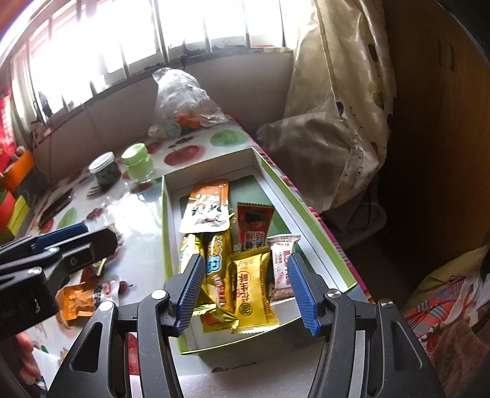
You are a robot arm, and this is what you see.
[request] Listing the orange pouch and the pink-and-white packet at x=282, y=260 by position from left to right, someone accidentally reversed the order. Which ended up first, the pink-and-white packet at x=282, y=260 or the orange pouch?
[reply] The pink-and-white packet.
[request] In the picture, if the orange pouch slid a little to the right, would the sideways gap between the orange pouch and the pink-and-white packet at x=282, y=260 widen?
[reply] No.
